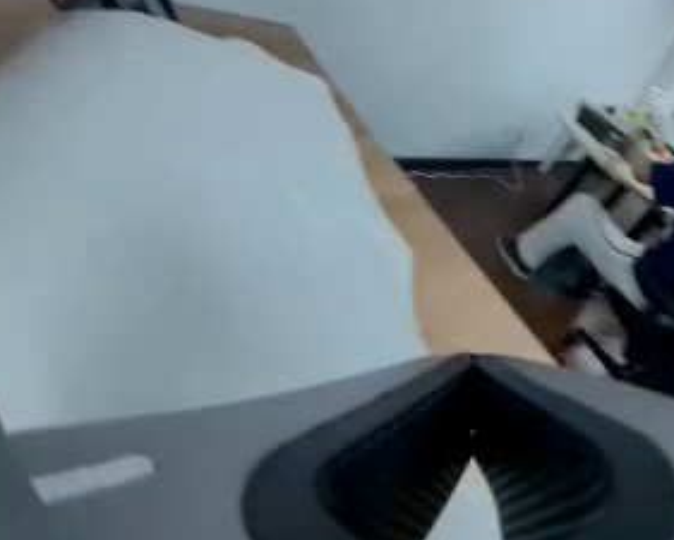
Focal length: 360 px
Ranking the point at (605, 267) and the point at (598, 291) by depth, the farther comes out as the point at (598, 291).
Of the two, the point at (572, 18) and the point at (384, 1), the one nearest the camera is the point at (384, 1).
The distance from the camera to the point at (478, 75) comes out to 1.55 m.
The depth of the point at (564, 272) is 1.73 m.
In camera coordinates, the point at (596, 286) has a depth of 1.70 m.
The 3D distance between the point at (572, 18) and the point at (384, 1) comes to 1.23 m.
